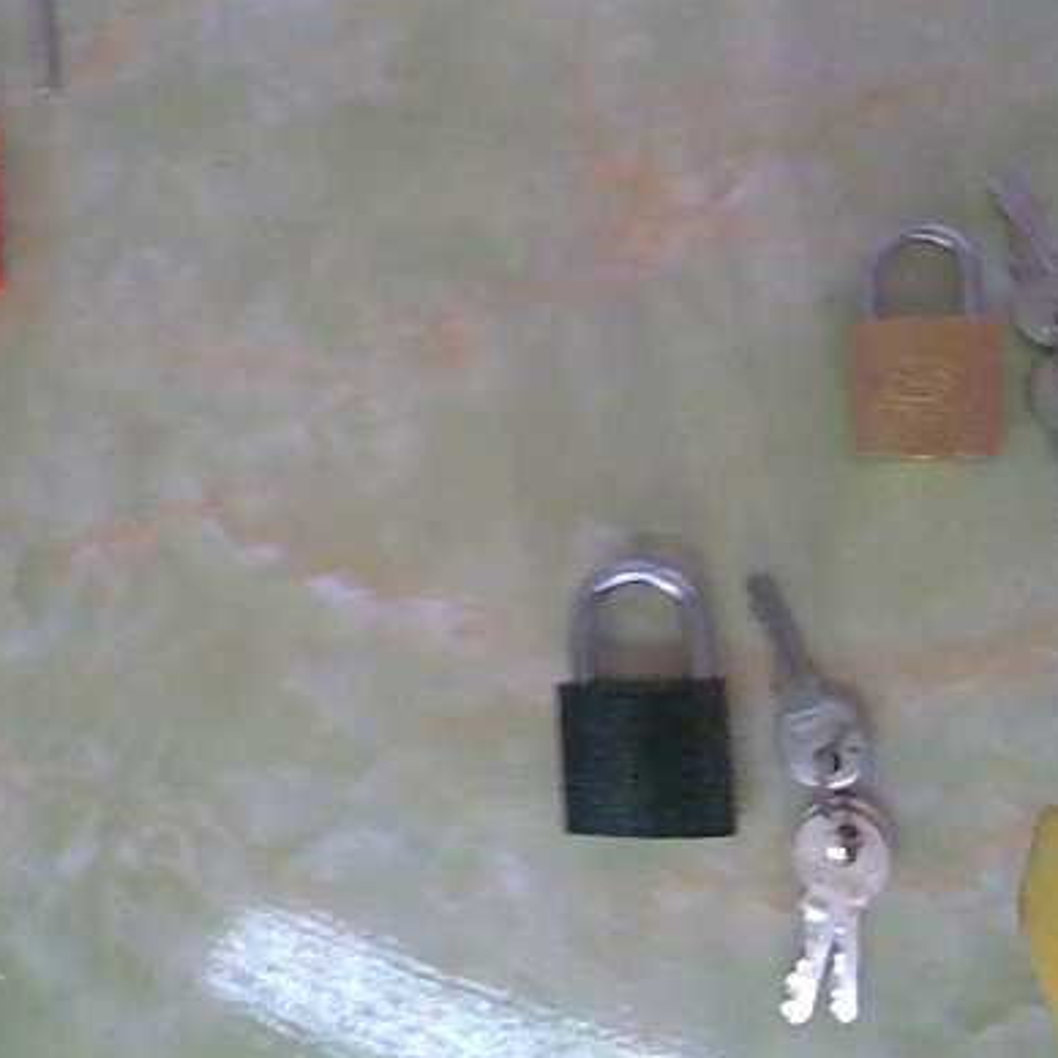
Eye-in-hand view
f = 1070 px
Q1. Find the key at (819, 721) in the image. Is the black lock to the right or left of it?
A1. left

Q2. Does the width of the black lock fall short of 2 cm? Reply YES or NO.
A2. NO

